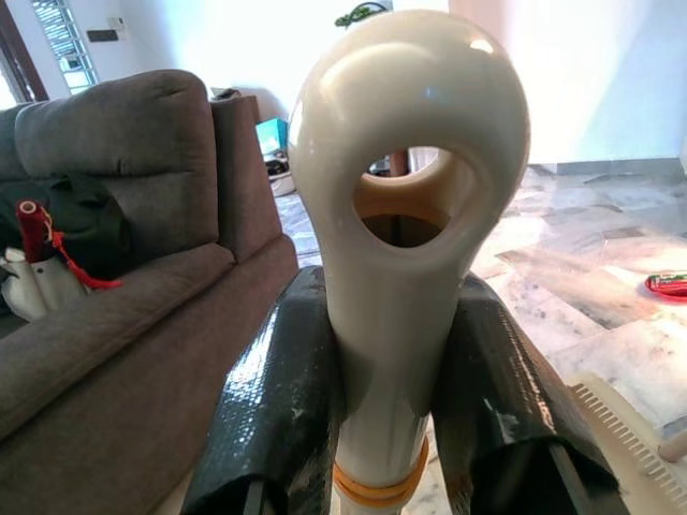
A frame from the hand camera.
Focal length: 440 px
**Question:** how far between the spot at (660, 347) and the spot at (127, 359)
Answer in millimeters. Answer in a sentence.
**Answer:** In the real scene, the spot at (660, 347) and the spot at (127, 359) are separated by 1276 mm, point to point.

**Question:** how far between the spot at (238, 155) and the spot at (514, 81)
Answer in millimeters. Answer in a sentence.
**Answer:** In the real scene, the spot at (238, 155) and the spot at (514, 81) are separated by 999 mm, point to point.

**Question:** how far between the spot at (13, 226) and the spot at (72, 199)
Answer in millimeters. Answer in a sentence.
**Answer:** In the real scene, the spot at (13, 226) and the spot at (72, 199) are separated by 122 mm, point to point.

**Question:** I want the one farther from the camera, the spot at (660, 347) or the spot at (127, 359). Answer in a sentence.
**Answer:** Out of the spot at (660, 347) and the spot at (127, 359), the one further from the camera is the spot at (660, 347).

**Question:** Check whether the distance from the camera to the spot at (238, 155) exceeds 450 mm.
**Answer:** yes

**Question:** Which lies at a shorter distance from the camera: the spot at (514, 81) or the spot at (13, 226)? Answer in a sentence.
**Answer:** When the spot at (514, 81) and the spot at (13, 226) are compared by distance to the camera, the closer is the spot at (514, 81).

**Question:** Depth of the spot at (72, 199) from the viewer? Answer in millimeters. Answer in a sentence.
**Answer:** The camera sees the spot at (72, 199) at a depth of 924 mm.

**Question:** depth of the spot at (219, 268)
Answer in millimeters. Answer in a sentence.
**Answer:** Looking through the camera, the spot at (219, 268) is about 957 mm away.

